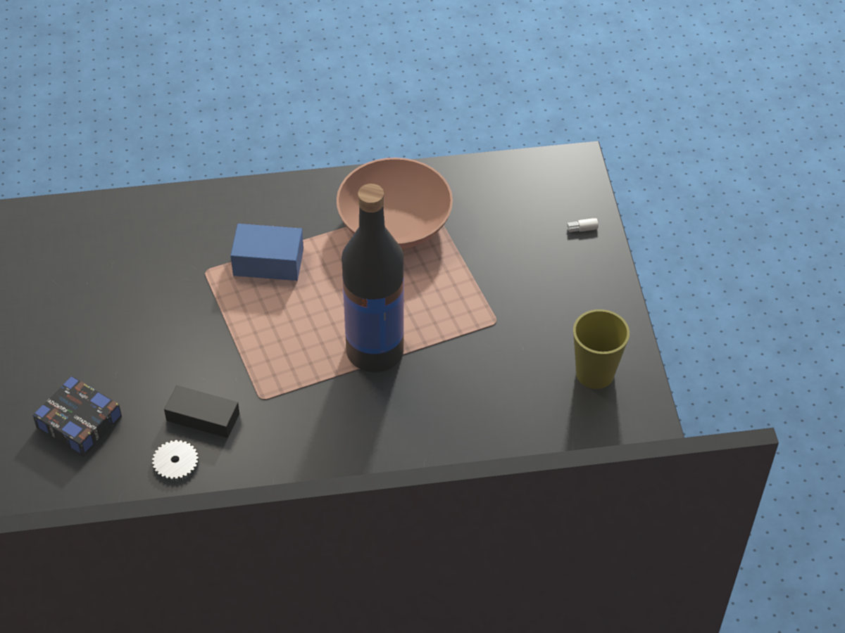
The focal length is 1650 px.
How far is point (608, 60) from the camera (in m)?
3.39
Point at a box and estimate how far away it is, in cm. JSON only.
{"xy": [77, 416], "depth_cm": 205.7}
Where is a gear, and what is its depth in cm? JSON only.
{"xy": [179, 468], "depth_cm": 203.4}
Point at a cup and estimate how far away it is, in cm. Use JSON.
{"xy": [598, 347], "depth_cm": 213.5}
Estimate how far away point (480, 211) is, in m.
2.31
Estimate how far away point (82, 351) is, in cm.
215.6
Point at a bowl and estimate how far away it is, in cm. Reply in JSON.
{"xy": [405, 198], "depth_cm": 231.8}
